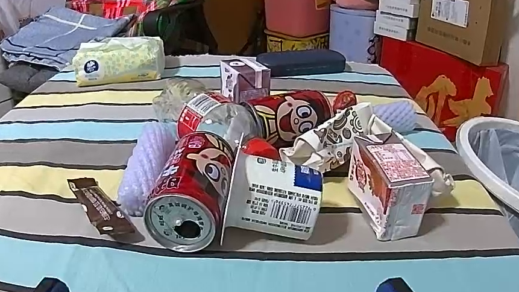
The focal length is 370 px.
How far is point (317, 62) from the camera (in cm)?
54.3
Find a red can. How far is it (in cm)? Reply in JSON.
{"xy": [190, 192], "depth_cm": 22.3}
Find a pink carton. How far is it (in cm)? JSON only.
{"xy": [389, 186], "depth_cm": 22.3}
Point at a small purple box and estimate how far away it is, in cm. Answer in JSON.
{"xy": [244, 79], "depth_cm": 35.2}
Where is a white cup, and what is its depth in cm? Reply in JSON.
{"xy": [278, 197], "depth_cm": 22.7}
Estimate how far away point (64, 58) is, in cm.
75.4
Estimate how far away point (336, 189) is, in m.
0.300
